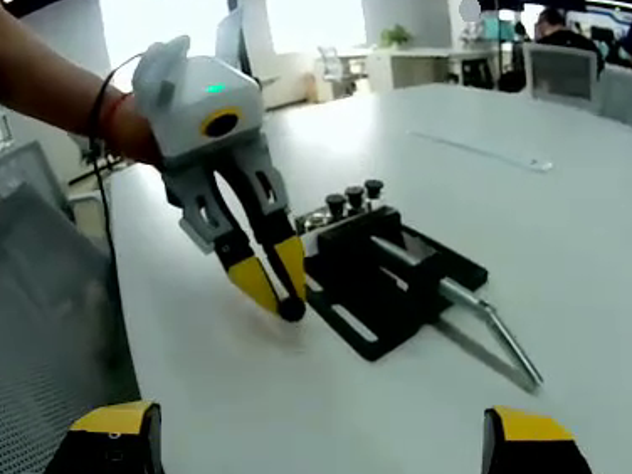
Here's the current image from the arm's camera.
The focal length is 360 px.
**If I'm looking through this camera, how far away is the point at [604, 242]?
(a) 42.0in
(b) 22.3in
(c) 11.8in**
c

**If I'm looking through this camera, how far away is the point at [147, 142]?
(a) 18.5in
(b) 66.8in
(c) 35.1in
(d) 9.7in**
d

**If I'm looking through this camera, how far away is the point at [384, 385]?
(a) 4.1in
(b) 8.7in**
b

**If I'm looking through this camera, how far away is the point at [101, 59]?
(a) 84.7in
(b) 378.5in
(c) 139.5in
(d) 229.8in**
c

